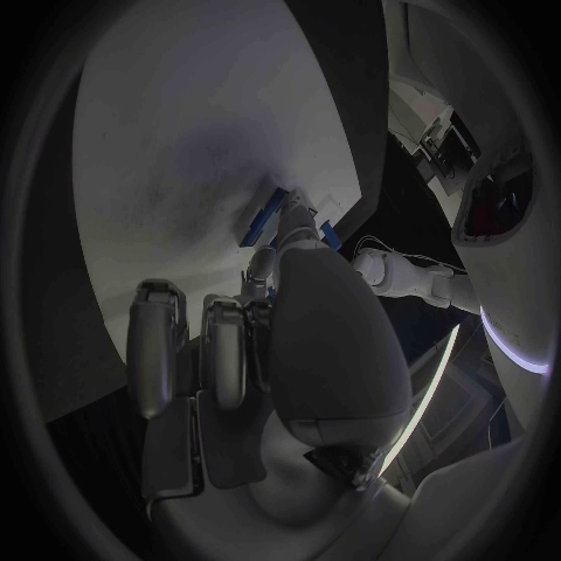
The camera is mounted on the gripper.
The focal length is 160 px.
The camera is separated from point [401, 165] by 94 cm.
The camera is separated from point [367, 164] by 20 cm.
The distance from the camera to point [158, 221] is 8 cm.
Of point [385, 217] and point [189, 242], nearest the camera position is point [189, 242].
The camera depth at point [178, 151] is 6 cm.
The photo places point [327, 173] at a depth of 16 cm.
